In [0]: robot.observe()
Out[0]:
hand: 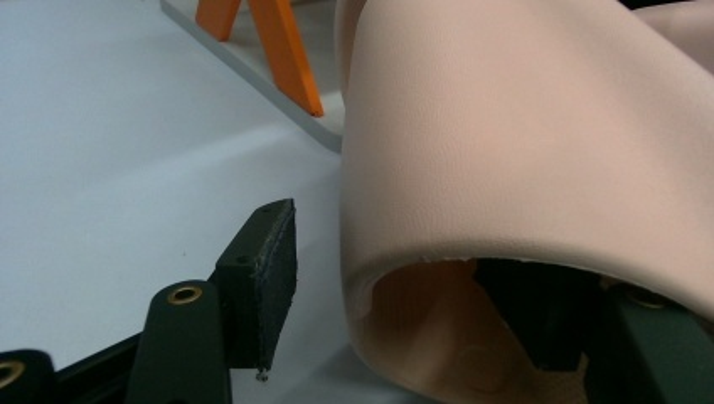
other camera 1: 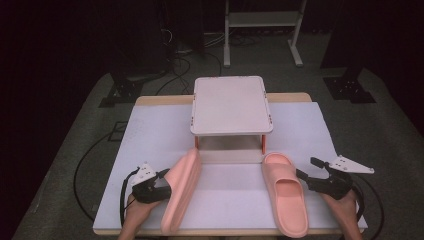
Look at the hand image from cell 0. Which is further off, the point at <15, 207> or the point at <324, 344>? the point at <15, 207>
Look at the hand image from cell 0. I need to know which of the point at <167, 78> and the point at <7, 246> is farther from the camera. the point at <167, 78>
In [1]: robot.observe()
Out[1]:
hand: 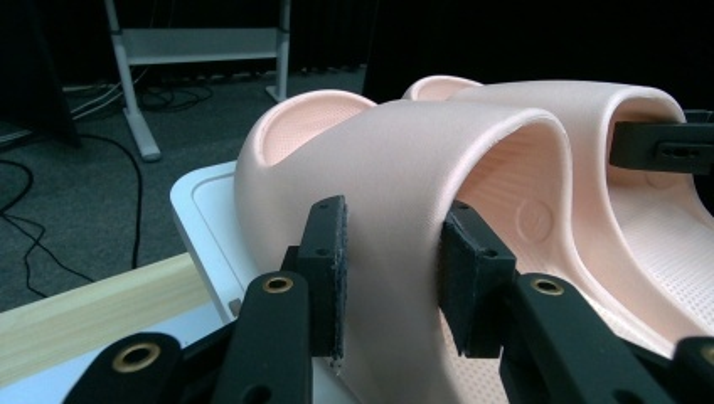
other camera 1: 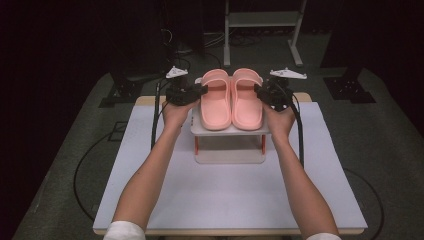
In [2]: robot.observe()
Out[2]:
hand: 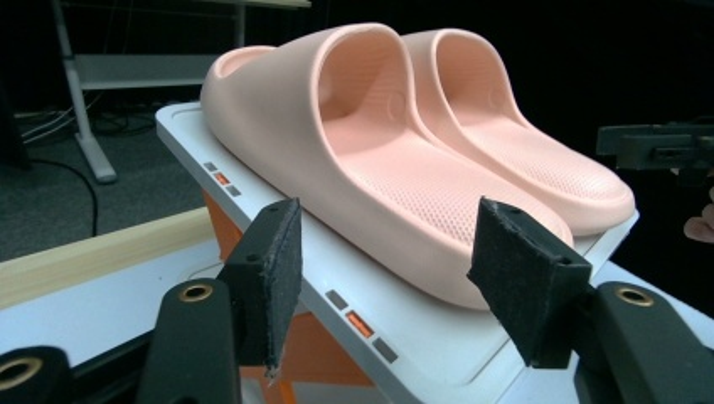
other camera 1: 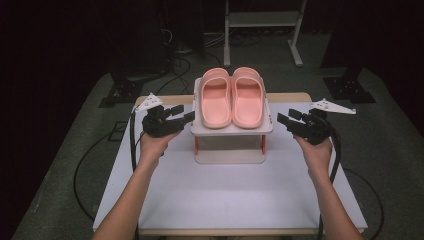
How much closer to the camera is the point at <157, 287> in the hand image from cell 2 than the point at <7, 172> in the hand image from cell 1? 983 mm
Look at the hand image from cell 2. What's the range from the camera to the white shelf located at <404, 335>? 134 mm
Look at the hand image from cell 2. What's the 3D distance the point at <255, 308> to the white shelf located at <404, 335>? 80 mm
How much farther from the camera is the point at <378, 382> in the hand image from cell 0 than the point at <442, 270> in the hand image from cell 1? 33 mm
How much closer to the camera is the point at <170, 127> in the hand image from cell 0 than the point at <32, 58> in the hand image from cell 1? 888 mm
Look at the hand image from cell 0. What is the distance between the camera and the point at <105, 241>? 145 mm
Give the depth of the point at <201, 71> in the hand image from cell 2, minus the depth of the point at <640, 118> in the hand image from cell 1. 1687 mm
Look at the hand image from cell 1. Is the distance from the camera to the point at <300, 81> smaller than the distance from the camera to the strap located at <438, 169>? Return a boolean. false
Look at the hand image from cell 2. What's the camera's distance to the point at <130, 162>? 1624 mm
